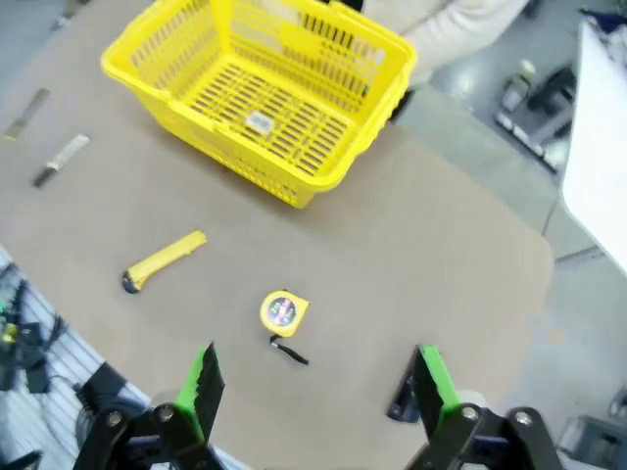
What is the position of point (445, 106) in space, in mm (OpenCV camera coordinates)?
(705, -735, 1730)

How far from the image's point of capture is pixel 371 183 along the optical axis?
1.845 ft

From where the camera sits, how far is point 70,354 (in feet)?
1.881

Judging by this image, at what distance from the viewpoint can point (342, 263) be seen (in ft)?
1.730

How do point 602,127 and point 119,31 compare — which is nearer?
point 119,31

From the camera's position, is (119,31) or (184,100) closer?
(184,100)

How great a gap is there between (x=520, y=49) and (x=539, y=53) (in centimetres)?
20.5

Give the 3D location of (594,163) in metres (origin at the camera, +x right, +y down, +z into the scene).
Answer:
(0.684, -0.196, 0.663)

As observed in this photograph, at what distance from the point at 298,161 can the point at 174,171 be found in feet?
0.653

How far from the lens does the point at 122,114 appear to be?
1.792 ft

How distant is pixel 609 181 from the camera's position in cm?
65.7

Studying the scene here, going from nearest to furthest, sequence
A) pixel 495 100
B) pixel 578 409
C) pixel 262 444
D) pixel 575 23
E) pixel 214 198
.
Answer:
pixel 262 444 → pixel 214 198 → pixel 578 409 → pixel 495 100 → pixel 575 23

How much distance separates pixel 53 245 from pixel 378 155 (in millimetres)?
569

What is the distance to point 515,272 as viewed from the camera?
556 mm

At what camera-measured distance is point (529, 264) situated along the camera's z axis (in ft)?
1.850

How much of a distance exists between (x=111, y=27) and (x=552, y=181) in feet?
7.033

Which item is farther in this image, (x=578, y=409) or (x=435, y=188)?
(x=578, y=409)

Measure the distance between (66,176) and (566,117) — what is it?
2.039m

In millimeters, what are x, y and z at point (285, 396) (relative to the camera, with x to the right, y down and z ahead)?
(-40, 217, 473)

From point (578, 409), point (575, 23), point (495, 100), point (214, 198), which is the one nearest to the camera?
point (214, 198)

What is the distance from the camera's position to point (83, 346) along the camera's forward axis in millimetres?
582

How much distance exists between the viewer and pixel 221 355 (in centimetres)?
47.8

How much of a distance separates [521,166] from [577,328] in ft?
3.059
